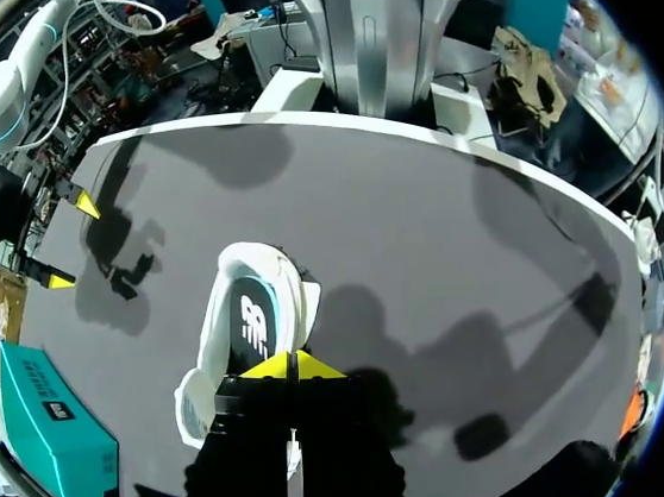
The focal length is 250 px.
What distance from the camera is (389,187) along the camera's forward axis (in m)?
0.331

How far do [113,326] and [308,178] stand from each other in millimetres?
393

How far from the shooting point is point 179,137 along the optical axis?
0.421 metres

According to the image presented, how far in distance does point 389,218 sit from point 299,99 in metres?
0.672

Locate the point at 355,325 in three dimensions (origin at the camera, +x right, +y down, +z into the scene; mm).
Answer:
(27, 84, 268)

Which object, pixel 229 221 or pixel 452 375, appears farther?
pixel 229 221

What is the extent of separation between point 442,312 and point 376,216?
142 millimetres

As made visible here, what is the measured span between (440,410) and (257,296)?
239 millimetres

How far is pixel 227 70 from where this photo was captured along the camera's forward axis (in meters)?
1.703

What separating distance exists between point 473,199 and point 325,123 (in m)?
0.264

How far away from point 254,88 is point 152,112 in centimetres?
125.9

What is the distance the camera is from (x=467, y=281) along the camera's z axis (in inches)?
10.91

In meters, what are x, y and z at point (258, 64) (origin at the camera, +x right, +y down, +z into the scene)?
(-0.302, -0.849, 0.892)

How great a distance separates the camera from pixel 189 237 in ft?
1.065

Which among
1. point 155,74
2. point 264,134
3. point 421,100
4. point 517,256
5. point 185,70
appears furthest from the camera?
point 185,70

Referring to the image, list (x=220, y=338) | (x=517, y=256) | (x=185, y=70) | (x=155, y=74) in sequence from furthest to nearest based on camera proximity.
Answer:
(x=185, y=70) → (x=155, y=74) → (x=517, y=256) → (x=220, y=338)

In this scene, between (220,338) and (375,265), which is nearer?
(220,338)

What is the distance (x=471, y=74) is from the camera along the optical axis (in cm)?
70.0

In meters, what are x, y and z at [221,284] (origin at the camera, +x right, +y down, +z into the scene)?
(-0.096, 0.031, 0.204)

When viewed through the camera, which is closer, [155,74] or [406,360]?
[406,360]

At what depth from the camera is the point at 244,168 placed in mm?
363

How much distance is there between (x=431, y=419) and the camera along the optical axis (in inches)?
8.71

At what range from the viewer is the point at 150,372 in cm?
25.2
